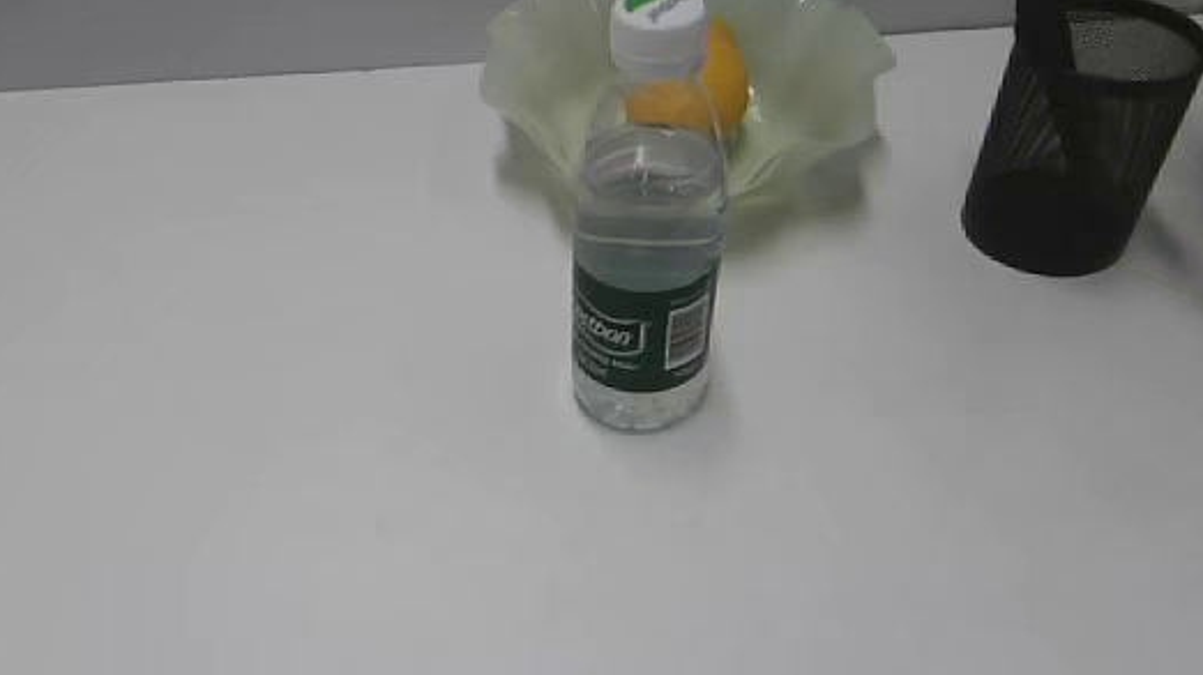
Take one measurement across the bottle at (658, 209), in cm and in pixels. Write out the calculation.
Physical size ~ 5.4 cm
Edges: (577, 202), (724, 215)
Size in the image = sqrt((724 - 577)**2 + (215 - 202)**2) = 148 px
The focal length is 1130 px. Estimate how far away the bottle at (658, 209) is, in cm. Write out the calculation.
Distance from the camera = focal length * physical size / size in the image = 1130 * 5.4 / 148 = 41.2 cm
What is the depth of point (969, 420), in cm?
48.3
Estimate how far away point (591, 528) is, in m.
0.45
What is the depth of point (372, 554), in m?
0.44
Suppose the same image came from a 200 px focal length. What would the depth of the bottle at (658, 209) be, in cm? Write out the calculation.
Distance from the camera = focal length * physical size / size in the image = 200 * 5.4 / 148 = 7.3 cm
